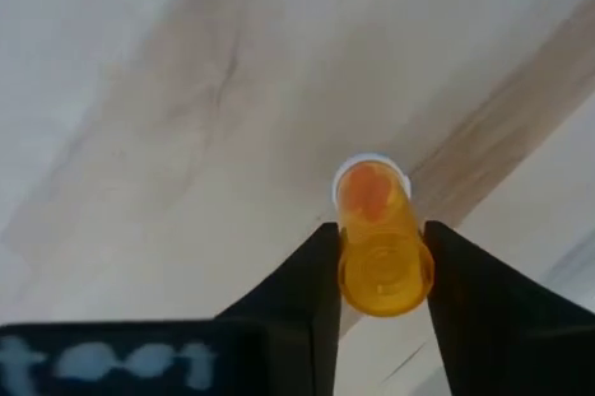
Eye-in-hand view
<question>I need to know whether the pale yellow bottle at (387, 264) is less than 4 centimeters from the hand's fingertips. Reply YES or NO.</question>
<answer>YES</answer>
